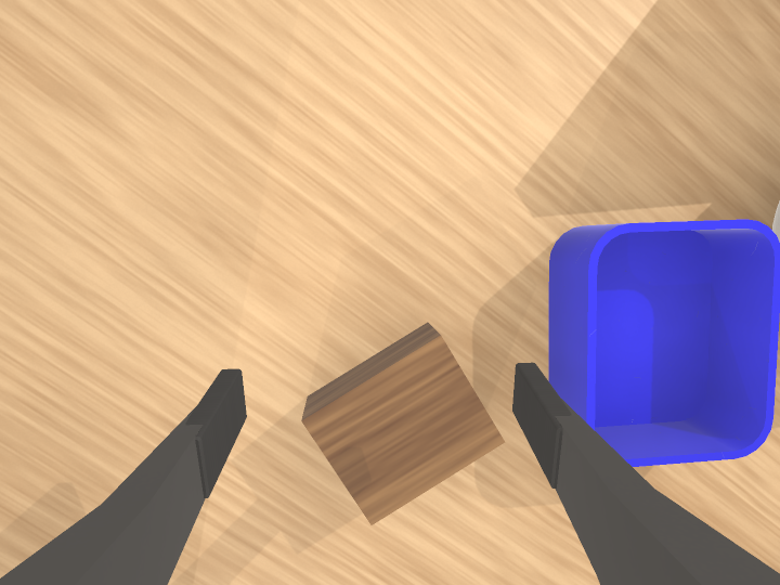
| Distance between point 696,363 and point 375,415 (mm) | 145 millimetres |
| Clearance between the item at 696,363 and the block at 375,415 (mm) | 29 millimetres |
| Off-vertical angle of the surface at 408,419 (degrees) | 90° |
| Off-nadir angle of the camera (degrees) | 8° |
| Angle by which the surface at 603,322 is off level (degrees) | 0° |
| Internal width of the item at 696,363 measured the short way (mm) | 68 millimetres |
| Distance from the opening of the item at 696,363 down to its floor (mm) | 30 millimetres |
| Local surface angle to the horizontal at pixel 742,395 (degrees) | 90° |
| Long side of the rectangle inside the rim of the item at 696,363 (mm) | 85 millimetres |
